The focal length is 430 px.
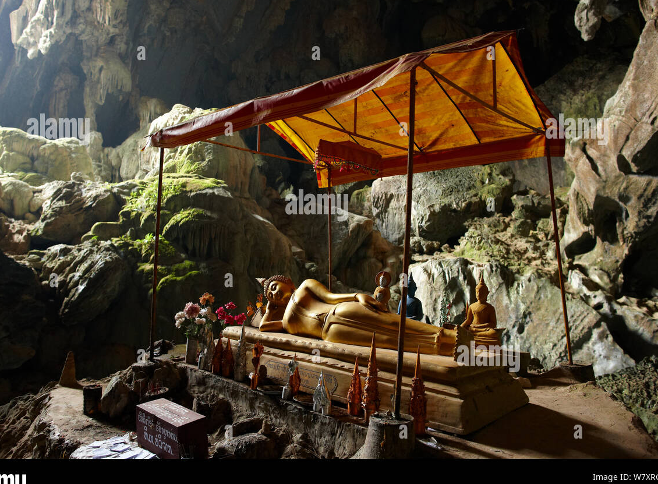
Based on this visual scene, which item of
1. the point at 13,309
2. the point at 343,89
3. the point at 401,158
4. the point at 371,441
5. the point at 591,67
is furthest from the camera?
the point at 591,67

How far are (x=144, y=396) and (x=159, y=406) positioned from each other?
1347mm

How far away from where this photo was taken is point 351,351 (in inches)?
157

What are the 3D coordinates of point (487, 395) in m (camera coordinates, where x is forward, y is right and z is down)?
(3.64, 1.31, 1.27)

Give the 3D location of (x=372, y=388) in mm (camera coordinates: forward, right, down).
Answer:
(3322, 328, 1114)

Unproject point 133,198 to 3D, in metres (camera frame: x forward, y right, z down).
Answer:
(11.36, -5.21, -1.15)

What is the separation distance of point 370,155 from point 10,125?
816 inches

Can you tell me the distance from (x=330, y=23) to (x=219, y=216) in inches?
418

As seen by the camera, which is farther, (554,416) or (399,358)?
(554,416)

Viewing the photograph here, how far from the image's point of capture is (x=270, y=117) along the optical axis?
3938 mm

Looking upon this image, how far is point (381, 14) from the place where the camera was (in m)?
17.0

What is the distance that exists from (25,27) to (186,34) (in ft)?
22.6

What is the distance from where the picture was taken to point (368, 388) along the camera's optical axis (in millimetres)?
3319

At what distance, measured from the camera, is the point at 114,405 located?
181 inches

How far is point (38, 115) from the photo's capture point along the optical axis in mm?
19083

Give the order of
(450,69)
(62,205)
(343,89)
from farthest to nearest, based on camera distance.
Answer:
(62,205) > (450,69) > (343,89)

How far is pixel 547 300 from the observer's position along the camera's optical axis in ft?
29.5

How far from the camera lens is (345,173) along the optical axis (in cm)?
705

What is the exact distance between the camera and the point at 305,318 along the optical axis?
468 centimetres

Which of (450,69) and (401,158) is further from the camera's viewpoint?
(401,158)

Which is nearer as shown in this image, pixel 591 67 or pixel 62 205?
pixel 62 205

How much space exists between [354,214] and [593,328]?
784cm

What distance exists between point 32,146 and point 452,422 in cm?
1656
